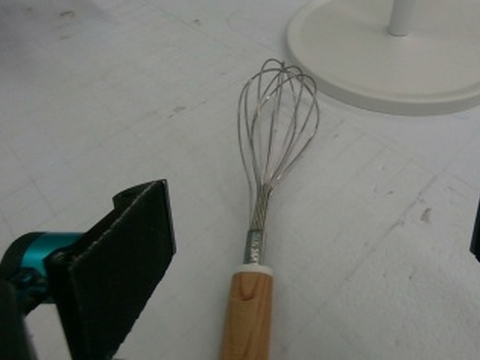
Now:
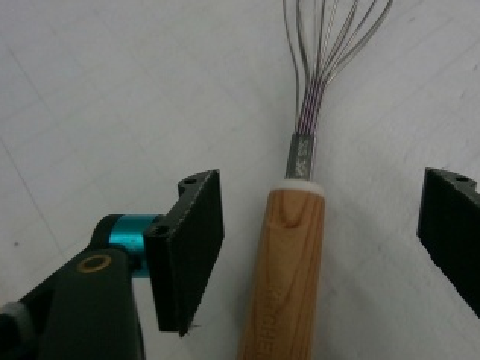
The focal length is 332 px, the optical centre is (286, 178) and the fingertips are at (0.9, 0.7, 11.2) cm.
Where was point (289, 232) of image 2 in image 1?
[246, 303]
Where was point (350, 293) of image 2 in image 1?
[298, 349]
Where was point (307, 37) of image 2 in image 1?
[257, 157]
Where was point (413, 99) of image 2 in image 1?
[339, 195]
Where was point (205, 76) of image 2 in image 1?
[184, 189]
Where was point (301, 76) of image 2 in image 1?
[253, 188]
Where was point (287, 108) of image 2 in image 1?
[245, 210]
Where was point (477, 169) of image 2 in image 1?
[388, 243]
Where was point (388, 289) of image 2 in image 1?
[326, 343]
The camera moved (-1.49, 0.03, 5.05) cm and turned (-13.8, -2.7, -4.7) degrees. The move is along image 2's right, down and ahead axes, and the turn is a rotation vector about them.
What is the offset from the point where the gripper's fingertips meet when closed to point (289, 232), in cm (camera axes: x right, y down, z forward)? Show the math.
Match in image 1: (246, 303)
Lens distortion: small
Corrected for the turn = (246, 303) rotated by (13.8, 2.7, 4.7) degrees = (257, 215)
Disparity in x = 257 − 289 = -32 px
Pixels from centre = 257 − 286 = -29 px
Depth = (focal length × move right − pixels from centre × move ahead) / disparity = (332 × (-1.49) − (-29) × 5.05) / (-32) = (-494.68 − (-146.45)) / (-32) = -348.23 / (-32) = 10.9 cm
Right of the camera = (x − centre x) × depth / focal length = (289 − 286) × 10.9 / 332 = 0.1 cm
Down from the camera = (y − centre y) × depth / focal length = (232 − 178) × 10.9 / 332 = 1.8 cm
Offset = (right, down, depth) − fingertips = (0.1, 1.8, 10.9) − (0.9, 0.7, 11.2) = (-0.8, 1.1, -0.3) cm
Is that point where the fingertips would close? yes
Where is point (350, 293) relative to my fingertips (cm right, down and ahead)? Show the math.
Match in image 1: (298, 349)
Lens distortion: small
Corrected for the turn = (298, 349) rotated by (13.8, 2.7, 4.7) degrees = (302, 259)
Disparity in x = 302 − 350 = -48 px
Pixels from centre = 302 − 286 = 16 px
Depth = (focal length × move right − pixels from centre × move ahead) / disparity = (332 × (-1.49) − 16 × 5.05) / (-48) = (-494.68 − 80.8) / (-48) = -575.48 / (-48) = 12.0 cm
Right of the camera = (x − centre x) × depth / focal length = (350 − 286) × 12.0 / 332 = 2.3 cm
Down from the camera = (y − centre y) × depth / focal length = (293 − 178) × 12.0 / 332 = 4.2 cm
Offset = (right, down, depth) − fingertips = (2.3, 4.2, 12.0) − (0.9, 0.7, 11.2) = (1.4, 3.5, 0.8) cm
Is that point where the fingertips would close? no
